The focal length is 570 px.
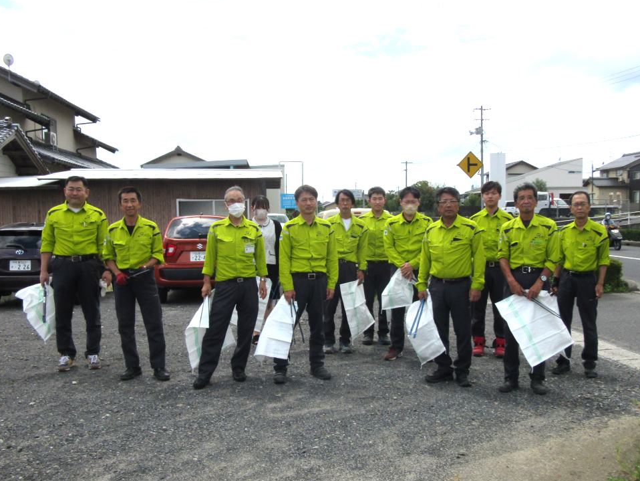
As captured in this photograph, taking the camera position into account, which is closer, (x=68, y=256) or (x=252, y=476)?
(x=252, y=476)

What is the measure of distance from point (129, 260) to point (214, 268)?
87 centimetres

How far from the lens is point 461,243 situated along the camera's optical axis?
5307mm

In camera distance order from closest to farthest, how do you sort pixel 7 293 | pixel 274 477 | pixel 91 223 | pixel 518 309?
pixel 274 477 → pixel 518 309 → pixel 91 223 → pixel 7 293

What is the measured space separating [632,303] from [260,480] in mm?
8696

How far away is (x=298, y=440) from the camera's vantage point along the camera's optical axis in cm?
405

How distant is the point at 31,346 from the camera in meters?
7.30

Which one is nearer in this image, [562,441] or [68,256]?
[562,441]

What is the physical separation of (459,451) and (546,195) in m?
36.8

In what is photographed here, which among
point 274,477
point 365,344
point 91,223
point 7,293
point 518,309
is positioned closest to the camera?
point 274,477

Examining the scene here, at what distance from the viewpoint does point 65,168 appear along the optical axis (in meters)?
24.2

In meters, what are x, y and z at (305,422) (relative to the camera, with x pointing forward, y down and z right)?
(4.40, 1.42, -0.11)

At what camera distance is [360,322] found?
6677 mm

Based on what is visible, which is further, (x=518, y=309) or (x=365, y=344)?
(x=365, y=344)

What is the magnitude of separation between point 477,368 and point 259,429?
266 centimetres

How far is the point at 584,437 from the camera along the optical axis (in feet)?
13.1

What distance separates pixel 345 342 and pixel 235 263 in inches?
79.7

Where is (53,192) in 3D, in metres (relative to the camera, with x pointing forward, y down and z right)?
(16.66, -1.34, -7.53)

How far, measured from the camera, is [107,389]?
5.40 m

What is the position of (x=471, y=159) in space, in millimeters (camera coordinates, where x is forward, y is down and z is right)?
(13102, -1848, 3496)

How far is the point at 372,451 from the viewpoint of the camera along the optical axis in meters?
3.82

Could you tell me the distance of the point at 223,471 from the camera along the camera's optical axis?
359 centimetres

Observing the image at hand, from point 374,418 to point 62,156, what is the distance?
23375 mm
